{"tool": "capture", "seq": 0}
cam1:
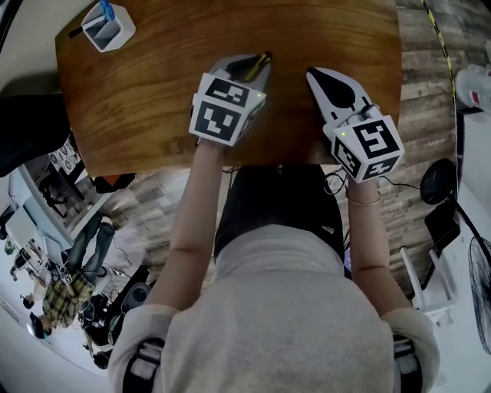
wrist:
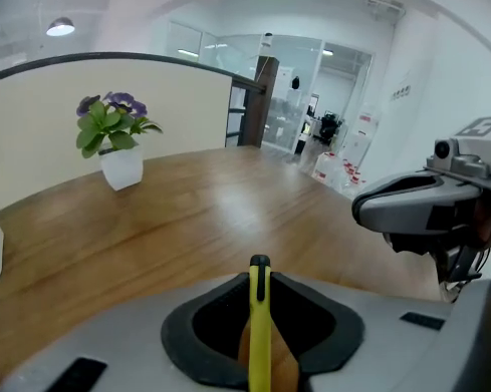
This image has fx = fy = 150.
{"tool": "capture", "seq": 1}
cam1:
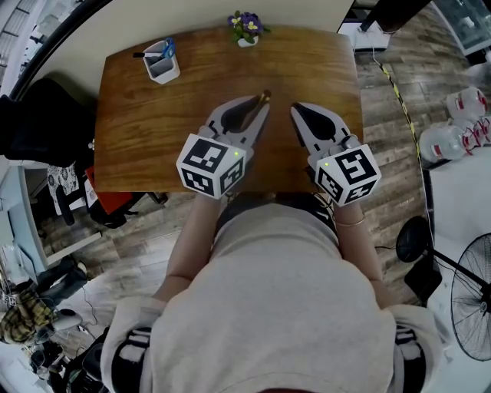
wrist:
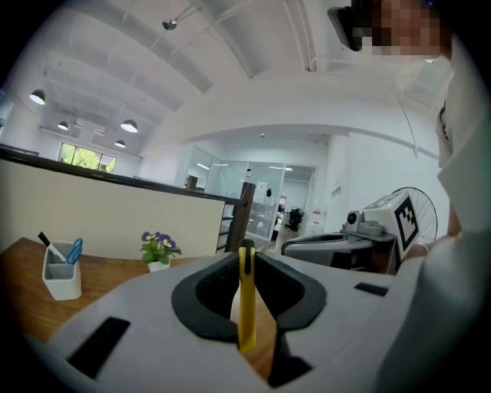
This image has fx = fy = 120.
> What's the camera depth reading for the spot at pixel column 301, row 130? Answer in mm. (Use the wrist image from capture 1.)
1433
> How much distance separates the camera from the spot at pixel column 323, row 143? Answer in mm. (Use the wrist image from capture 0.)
3840
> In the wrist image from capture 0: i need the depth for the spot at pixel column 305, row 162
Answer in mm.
2869
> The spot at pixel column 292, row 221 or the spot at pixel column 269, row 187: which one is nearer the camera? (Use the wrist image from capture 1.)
spot at pixel column 269, row 187
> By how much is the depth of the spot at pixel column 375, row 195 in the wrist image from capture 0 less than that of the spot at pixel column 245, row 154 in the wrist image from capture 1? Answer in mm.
3749
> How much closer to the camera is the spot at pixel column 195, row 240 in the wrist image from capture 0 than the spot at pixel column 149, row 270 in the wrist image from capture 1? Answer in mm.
108
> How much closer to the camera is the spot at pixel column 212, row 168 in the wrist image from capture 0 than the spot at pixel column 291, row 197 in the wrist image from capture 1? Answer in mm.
3832
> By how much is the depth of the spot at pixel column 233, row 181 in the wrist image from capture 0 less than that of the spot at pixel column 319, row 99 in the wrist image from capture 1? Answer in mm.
886
